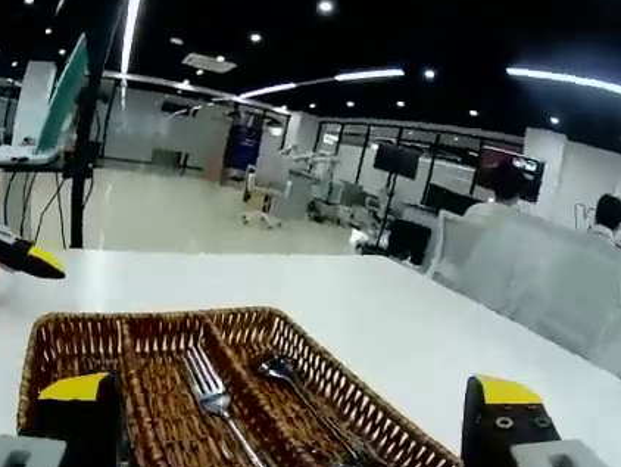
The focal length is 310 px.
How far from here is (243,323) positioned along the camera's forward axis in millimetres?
315

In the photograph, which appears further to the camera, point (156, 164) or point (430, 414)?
point (156, 164)

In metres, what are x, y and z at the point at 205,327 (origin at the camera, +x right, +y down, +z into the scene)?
(-0.100, 0.091, 0.279)

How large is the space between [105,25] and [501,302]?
3.819 feet

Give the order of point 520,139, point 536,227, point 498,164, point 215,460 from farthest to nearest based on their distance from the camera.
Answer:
point 520,139 > point 498,164 > point 536,227 > point 215,460

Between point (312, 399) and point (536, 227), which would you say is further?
point (536, 227)

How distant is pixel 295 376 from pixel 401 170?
415.9cm

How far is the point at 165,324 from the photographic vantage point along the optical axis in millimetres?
262

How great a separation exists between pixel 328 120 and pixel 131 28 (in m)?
3.81

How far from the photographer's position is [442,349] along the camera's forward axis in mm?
412

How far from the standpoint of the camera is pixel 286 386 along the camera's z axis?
267mm

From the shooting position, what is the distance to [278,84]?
5139 millimetres

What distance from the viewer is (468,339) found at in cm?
46.2

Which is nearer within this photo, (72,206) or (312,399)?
(312,399)

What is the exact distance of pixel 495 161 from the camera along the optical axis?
2.37m

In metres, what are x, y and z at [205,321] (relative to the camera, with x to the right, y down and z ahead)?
(-0.101, 0.085, 0.280)

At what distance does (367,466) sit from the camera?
0.597 feet

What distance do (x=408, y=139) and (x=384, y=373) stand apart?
576.5 centimetres

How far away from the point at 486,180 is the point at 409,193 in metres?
2.92

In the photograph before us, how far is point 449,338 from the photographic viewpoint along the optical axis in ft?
1.50

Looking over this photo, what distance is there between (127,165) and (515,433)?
6.20 metres

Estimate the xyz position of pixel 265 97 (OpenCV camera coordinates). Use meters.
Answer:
(-0.780, -2.472, 5.265)

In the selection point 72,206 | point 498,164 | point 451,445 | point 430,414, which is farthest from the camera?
point 498,164
